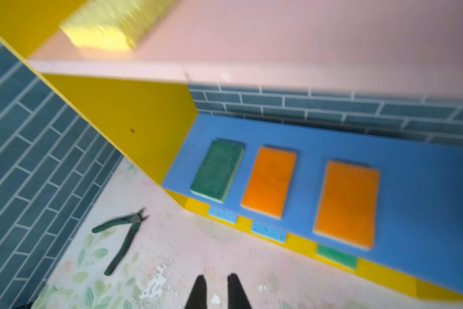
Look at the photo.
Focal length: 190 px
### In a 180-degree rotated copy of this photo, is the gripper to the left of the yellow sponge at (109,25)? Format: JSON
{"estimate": "yes"}

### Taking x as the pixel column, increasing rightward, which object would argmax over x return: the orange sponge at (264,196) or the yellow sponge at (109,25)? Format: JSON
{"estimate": "the orange sponge"}

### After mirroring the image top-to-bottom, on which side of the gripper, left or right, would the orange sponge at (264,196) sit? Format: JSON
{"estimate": "right"}

